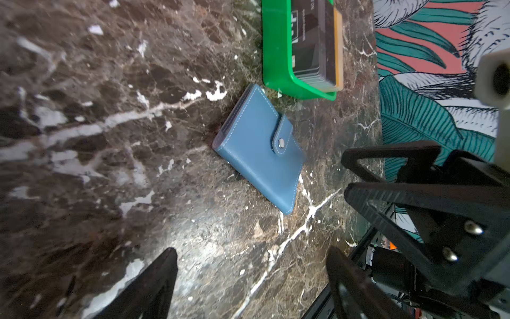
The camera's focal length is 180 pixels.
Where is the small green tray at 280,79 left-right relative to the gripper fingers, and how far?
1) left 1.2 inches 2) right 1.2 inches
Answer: 2
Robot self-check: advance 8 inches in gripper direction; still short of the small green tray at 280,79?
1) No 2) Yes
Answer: 1
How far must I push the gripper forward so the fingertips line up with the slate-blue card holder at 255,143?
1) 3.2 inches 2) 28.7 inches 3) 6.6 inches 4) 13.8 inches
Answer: 1
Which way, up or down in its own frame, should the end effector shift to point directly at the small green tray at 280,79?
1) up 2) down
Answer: 1
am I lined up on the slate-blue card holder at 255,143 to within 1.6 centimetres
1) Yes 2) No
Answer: 2
